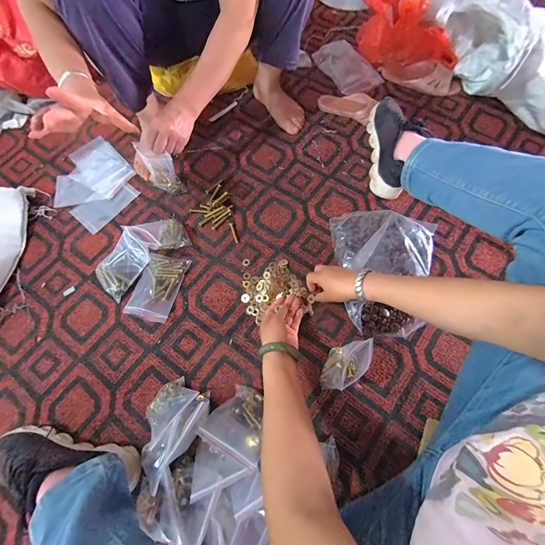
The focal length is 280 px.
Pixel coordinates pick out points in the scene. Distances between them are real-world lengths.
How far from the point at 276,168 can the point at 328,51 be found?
38.4 cm

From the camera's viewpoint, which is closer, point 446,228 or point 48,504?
point 48,504

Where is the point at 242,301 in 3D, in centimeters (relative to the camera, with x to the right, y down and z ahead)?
(-6.4, 6.3, 59.4)

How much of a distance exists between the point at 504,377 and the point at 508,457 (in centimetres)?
19.0

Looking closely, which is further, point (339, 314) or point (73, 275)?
point (73, 275)

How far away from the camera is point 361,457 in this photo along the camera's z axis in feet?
1.60

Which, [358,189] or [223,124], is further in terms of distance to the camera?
[223,124]

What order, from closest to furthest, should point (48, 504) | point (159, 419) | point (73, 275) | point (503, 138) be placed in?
1. point (48, 504)
2. point (159, 419)
3. point (73, 275)
4. point (503, 138)

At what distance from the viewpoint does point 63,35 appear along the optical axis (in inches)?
19.05

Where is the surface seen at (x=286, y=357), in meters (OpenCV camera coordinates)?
(0.023, 0.137, 0.446)

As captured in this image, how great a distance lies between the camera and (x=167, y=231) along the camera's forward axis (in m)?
0.62

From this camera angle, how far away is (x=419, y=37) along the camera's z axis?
0.75 m

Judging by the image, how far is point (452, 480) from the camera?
246 mm

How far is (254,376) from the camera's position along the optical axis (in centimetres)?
54.2

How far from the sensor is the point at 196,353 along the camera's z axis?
56.1 centimetres

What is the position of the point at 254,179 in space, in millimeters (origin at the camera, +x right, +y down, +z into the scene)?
(-46, -234, 700)

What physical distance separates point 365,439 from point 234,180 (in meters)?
0.63

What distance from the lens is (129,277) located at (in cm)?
59.5

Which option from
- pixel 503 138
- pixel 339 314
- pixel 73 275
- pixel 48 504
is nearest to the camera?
pixel 48 504

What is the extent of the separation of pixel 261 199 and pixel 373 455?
57.4cm

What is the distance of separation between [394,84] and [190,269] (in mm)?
766

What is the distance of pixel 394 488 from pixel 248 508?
0.20 meters

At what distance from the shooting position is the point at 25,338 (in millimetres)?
587
